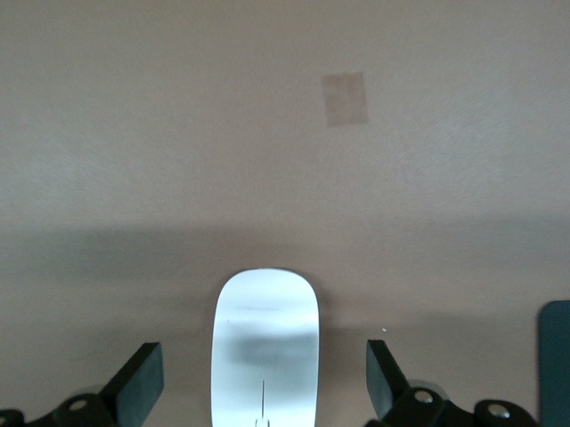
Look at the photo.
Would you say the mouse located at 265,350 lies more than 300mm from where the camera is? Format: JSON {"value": false}
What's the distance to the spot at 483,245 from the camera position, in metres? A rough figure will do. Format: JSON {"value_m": 0.20}
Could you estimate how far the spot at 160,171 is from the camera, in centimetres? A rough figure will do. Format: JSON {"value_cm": 20}
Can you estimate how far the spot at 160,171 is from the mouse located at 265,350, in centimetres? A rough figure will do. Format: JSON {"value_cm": 12}
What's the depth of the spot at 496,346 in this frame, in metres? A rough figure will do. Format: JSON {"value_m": 0.20}
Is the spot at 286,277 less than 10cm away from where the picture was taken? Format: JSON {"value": false}
